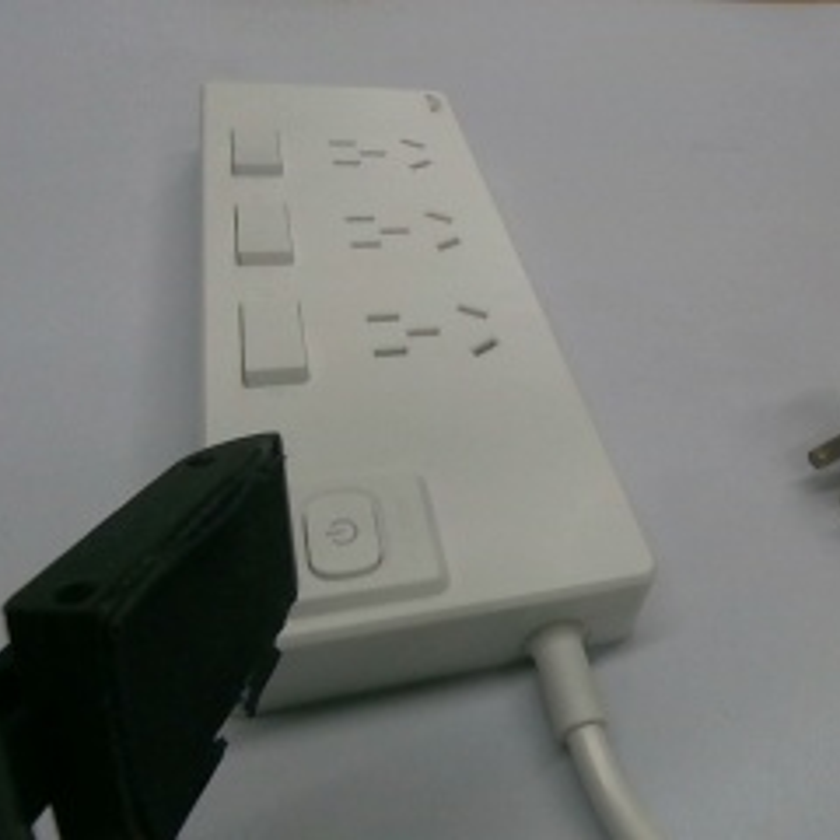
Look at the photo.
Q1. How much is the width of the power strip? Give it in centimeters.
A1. Approximately 8.4 centimeters.

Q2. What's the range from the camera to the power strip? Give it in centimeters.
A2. Approximately 17.6 centimeters.

